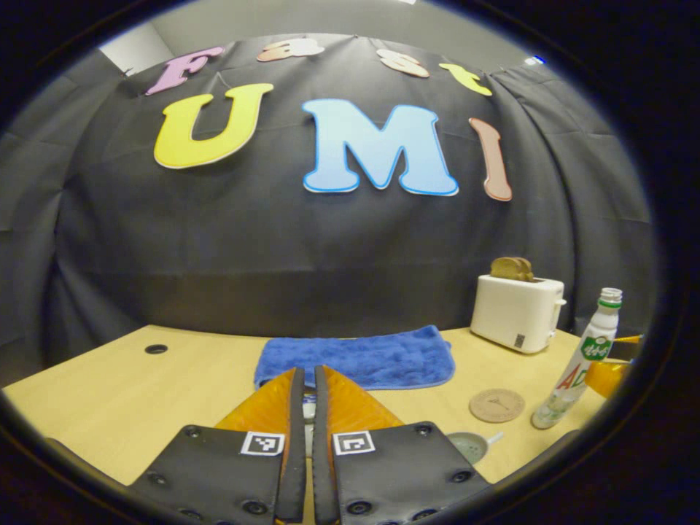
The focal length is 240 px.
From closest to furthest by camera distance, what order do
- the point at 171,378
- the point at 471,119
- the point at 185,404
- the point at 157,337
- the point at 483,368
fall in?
the point at 185,404 < the point at 171,378 < the point at 483,368 < the point at 157,337 < the point at 471,119

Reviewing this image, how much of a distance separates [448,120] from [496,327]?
678 millimetres

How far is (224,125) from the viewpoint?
0.469 metres

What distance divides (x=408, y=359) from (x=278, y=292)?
35.2 centimetres

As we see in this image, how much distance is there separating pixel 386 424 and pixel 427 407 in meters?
0.294

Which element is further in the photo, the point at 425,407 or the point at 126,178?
the point at 126,178

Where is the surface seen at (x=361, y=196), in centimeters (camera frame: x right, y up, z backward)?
(3.1, 18.2, -55.7)

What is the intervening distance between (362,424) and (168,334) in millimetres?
674

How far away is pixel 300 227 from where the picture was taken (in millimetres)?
549

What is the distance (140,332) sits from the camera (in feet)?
1.482

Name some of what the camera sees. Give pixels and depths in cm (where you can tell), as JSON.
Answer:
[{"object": "towel", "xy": [360, 359], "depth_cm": 41.3}, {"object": "white teapot lid", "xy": [309, 413], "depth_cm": 8.6}, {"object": "round cork coaster", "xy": [497, 405]}, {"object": "bottle", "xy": [573, 364]}]

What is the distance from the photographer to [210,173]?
50.0cm

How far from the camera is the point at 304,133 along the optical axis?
0.531 m

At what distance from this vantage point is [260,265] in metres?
0.547

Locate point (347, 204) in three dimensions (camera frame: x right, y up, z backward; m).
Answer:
(-0.003, 0.158, -0.556)

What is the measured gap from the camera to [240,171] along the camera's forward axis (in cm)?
51.8

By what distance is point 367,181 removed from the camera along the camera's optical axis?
55.6cm

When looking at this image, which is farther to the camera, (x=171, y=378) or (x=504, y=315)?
(x=504, y=315)
